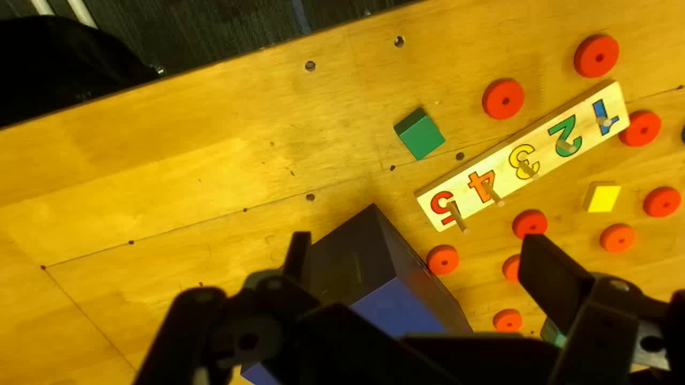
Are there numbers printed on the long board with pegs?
Yes, there are.
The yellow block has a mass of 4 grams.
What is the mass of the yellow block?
The yellow block has a mass of 4 grams.
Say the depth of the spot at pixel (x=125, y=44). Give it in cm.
112.3 centimeters
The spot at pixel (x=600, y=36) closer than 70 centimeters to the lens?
yes
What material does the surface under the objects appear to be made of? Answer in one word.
Wood
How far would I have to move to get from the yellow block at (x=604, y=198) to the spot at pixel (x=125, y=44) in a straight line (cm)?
122.4 centimeters
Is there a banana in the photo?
No, there isn't.
